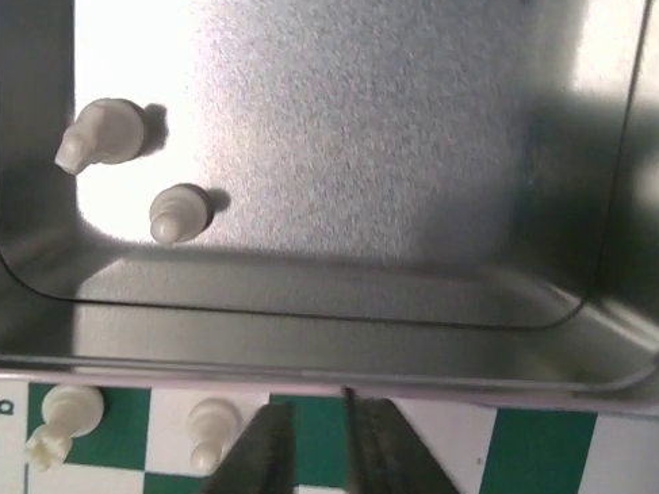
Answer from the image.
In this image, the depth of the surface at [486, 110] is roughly 0.169 meters.
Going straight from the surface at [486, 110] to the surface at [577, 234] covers 0.049 meters.
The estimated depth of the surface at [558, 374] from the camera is 0.144 meters.
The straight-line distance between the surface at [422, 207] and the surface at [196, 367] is 0.081 meters.
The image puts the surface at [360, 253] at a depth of 0.177 meters.
